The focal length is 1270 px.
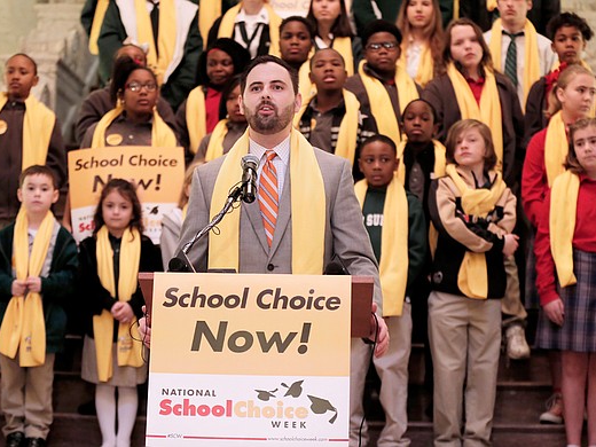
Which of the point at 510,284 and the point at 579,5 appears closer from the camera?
the point at 510,284

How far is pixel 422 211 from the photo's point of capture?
7.06 metres

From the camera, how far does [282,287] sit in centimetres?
382

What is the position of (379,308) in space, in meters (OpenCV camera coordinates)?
(0.27, 0.28, 4.18)

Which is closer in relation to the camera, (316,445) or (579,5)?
(316,445)

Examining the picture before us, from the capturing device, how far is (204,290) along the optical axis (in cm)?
381

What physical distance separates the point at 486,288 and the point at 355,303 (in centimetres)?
302

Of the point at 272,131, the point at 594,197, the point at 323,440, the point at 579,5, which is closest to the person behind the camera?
the point at 323,440

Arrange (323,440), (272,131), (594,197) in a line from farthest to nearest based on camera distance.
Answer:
(594,197) > (272,131) > (323,440)

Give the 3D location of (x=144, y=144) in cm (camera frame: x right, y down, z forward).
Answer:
(-95, -49, 787)

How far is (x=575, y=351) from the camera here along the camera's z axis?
6732mm

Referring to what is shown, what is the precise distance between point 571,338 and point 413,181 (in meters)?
1.33

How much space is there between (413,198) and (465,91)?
117cm

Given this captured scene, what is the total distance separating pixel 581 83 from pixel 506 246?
122 cm

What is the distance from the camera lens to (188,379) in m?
3.78

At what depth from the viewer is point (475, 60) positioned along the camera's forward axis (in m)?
8.01

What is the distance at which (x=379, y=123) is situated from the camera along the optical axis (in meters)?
7.76

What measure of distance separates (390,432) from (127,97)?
8.99 feet

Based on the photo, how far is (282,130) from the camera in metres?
4.47

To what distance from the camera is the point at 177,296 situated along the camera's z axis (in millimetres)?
3823

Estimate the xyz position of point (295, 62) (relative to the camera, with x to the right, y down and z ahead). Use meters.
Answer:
(-0.02, -1.04, 8.19)

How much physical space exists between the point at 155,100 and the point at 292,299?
14.3 ft

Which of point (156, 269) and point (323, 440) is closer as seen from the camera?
point (323, 440)
